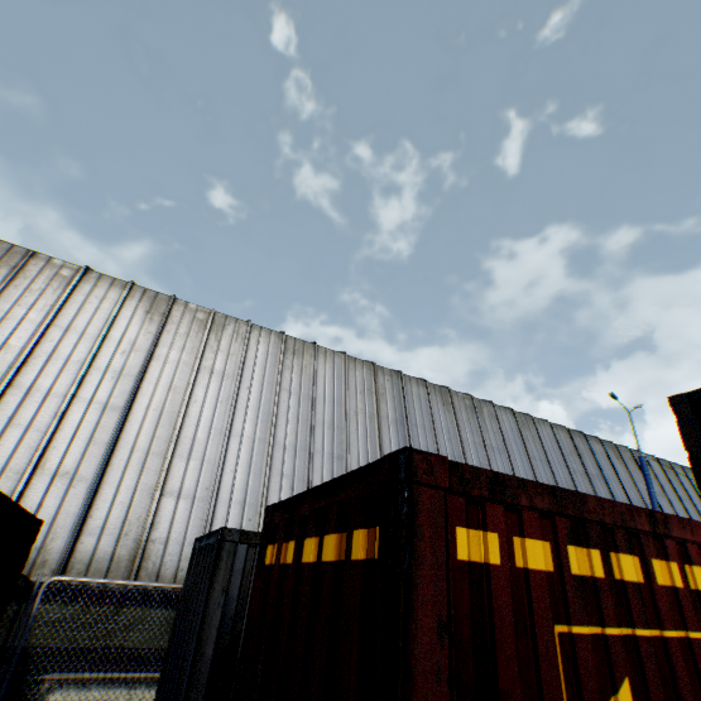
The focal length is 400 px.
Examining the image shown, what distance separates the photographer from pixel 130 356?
43.1 ft

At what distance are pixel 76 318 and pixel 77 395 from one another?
287cm

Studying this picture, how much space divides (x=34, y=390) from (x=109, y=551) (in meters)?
4.85

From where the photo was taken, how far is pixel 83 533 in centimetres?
970

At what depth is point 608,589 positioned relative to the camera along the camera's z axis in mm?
2480

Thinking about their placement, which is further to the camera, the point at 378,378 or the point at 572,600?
the point at 378,378

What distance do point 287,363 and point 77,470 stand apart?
759 centimetres

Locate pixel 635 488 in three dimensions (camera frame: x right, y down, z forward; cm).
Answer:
(1654, 802, 2251)

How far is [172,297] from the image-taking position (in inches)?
602

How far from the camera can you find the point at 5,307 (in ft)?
40.3

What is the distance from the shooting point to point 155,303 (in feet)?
48.9

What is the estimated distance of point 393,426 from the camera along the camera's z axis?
1661cm

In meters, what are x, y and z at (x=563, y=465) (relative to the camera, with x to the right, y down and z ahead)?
(11.22, 6.08, 20.59)

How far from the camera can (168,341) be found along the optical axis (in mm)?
14153

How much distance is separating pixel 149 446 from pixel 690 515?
29.9 meters

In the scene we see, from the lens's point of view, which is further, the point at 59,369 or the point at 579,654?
the point at 59,369

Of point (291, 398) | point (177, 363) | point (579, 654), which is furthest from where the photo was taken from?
point (291, 398)

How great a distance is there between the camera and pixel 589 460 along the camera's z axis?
72.3 feet

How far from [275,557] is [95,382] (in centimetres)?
1100

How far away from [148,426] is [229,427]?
2.29m

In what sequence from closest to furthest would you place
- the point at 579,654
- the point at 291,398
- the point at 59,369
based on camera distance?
the point at 579,654 → the point at 59,369 → the point at 291,398

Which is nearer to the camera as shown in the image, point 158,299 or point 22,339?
point 22,339

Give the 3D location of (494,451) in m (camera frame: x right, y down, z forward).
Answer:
(6.82, 4.81, 18.65)
